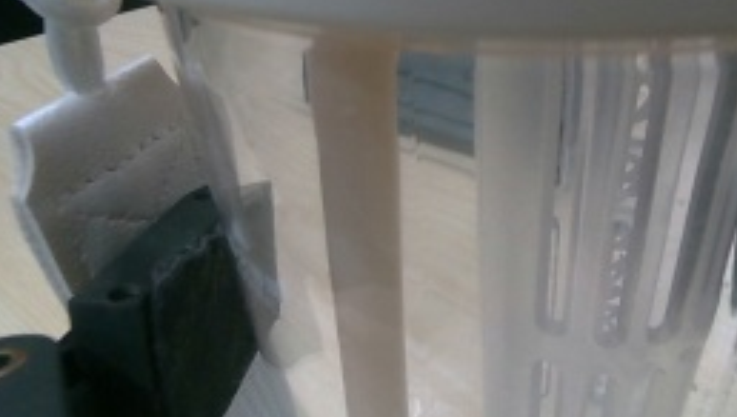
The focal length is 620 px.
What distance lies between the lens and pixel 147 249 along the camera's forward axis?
0.254 ft

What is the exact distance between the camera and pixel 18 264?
1.008 feet

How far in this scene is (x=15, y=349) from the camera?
69mm

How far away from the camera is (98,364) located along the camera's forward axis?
0.232 feet

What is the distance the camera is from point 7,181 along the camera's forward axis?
371 millimetres

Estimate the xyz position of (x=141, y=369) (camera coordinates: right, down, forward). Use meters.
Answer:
(-0.024, 0.017, 0.070)

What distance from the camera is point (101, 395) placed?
7.2cm

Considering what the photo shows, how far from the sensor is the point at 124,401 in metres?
0.072

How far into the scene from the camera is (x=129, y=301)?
2.67 inches

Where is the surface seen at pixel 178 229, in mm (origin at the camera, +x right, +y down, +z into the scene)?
(-23, 2, 80)
